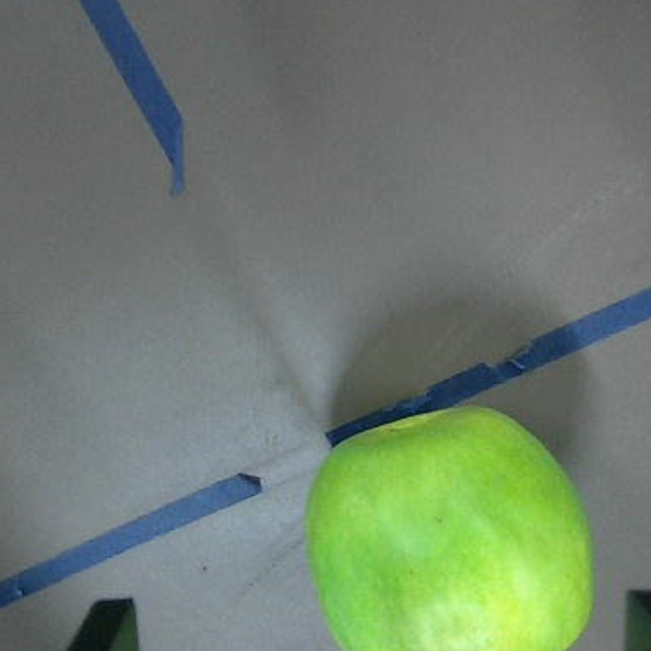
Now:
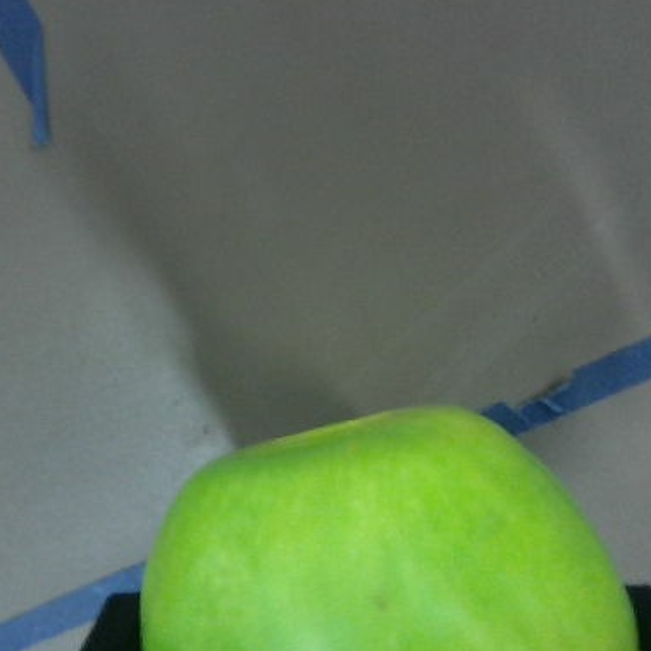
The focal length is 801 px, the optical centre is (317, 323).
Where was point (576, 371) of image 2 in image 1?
[533, 340]
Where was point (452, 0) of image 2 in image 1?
[444, 96]
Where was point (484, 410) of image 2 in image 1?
[471, 368]
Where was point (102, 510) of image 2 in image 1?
[204, 439]
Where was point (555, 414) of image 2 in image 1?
[520, 370]
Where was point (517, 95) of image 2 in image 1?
[488, 155]
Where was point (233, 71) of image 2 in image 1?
[302, 141]
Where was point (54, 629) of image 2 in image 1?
[167, 527]
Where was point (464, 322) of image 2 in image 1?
[455, 307]
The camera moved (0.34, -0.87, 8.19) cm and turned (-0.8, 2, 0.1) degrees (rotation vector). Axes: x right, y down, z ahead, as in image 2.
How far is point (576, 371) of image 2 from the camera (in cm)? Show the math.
Match in image 1: (533, 340)
Lens distortion: small
Without the rotation = (533, 340) rotated by (0.8, -2, -0.1) degrees = (503, 328)
Shift in x = 503 − 576 = -73 px
Pixels from centre = 503 − 317 = 186 px
Depth = (focal length × move right − pixels from centre × move ahead) ÷ shift = (801 × 0.34 − 186 × 8.19) ÷ (-73) = (272.34 − 1523.34) ÷ (-73) = -1251 ÷ (-73) = 17.1 cm
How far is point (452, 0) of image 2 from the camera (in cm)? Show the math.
Match in image 1: (444, 96)
Lens distortion: small
Without the rotation = (444, 96) rotated by (0.8, -2, -0.1) degrees = (416, 85)
Shift in y = 85 − 0 = 85 px
Pixels from centre = 85 − 323 = -238 px
Depth = (focal length × move down − pixels from centre × move ahead) ÷ shift = (801 × (-0.87) − (-238) × 8.19) ÷ 85 = (-696.87 − (-1949.22)) ÷ 85 = 1252.35 ÷ 85 = 14.7 cm
